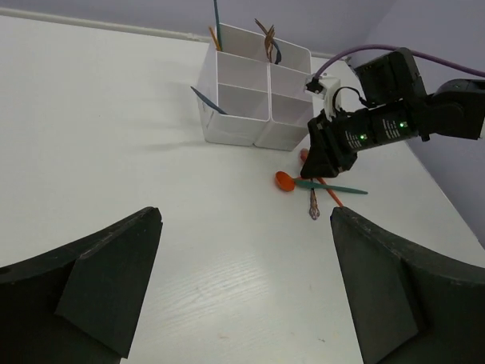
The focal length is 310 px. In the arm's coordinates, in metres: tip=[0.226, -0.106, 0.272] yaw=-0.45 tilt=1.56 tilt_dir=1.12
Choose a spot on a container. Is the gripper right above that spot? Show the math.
Container: at (240, 112)
Going straight down, the gripper lands at: (152, 330)
Gap right in the picture ≈ 0.069 m
Gap up in the picture ≈ 0.333 m
Picture right, in the arm's axes = (cos(yaw), sin(yaw)) = (cos(-0.45), sin(-0.45)) = (0.900, -0.435)
Picture up, in the arm's axes = (-sin(yaw), cos(yaw)) = (0.435, 0.900)
Move = gap right × picture right + gap up × picture up = 0.069 × (0.900, -0.435) + 0.333 × (0.435, 0.900) = (0.207, 0.270) m
Goal = tip + move = (0.226, -0.106) + (0.207, 0.270) = (0.433, 0.164) m
Distance to move = √(0.207² + 0.270²) = 0.340 m
Lined up (within 0.02 m)? 0.340 ≥ 0.02, so no
